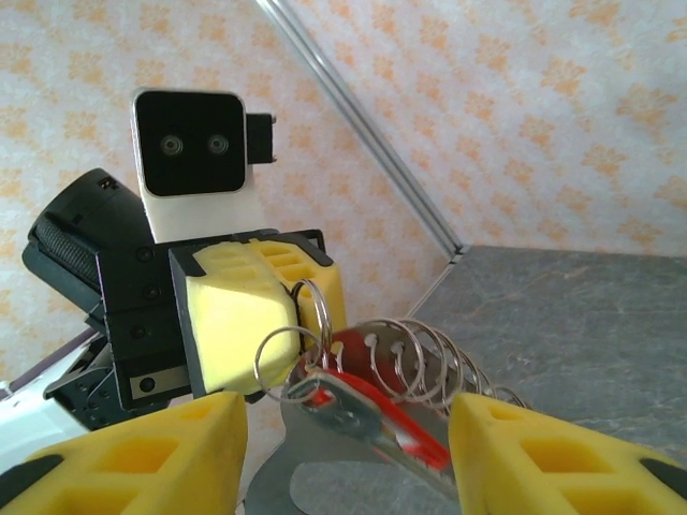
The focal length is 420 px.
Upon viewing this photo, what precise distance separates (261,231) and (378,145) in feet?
2.40

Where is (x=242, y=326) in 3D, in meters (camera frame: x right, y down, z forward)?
(-0.030, 0.021, 0.119)

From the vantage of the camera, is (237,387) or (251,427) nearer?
(237,387)

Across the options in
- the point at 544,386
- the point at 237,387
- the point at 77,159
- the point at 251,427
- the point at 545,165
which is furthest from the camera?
the point at 251,427

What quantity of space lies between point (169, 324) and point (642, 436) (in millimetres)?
475

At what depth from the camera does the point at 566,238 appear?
0.70m

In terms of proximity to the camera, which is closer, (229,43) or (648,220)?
(648,220)

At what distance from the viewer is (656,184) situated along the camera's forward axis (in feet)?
1.67

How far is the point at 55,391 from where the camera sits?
26.1 cm

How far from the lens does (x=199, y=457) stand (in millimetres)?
66

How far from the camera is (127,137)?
0.70 metres

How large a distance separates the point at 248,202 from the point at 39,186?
2.139 ft

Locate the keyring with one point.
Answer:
[424, 359]

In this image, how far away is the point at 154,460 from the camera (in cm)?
7.2

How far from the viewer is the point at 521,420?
0.08 meters

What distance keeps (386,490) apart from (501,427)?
0.58 metres

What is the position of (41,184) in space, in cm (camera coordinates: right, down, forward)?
(-48.6, -11.1, 65.9)

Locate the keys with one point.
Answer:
(370, 414)

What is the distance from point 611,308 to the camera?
21.96 inches
